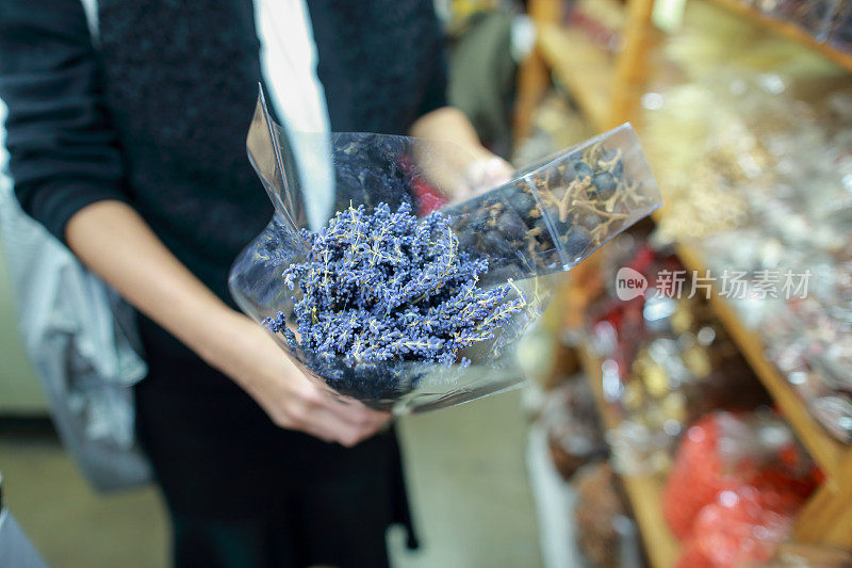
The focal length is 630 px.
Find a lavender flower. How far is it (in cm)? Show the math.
Position in the image: (390, 294)
Endpoints: (264, 322), (520, 292)
Size in pixels = sqrt((520 - 264)**2 + (322 - 292)**2) = 258 px
Real size ~ 22.2 cm
Distance = focal length * real size / size in pixels = 630 * 22.2 / 258 = 54.2 cm
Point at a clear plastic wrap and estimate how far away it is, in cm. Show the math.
Position in the image: (478, 231)
Endpoints: (232, 276), (657, 206)
Size in pixels = sqrt((657 - 232)**2 + (276 - 206)**2) = 431 px
Real size ~ 41.5 cm
Distance = focal length * real size / size in pixels = 630 * 41.5 / 431 = 60.7 cm
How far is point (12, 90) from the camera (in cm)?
73.5
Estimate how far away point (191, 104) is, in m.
0.775
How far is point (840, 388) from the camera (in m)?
0.744
